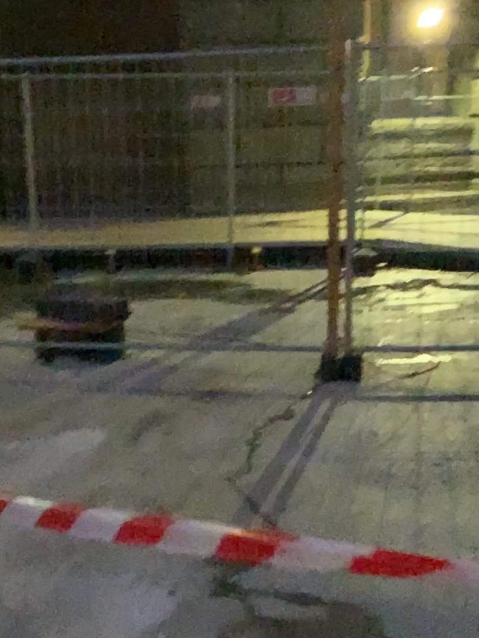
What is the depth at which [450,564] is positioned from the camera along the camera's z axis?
3.63 m

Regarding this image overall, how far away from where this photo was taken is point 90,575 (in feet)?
11.9

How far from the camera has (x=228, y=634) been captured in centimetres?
316

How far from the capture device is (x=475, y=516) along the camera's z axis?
164 inches

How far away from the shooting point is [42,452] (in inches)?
191

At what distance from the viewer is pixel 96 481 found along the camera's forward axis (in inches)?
179
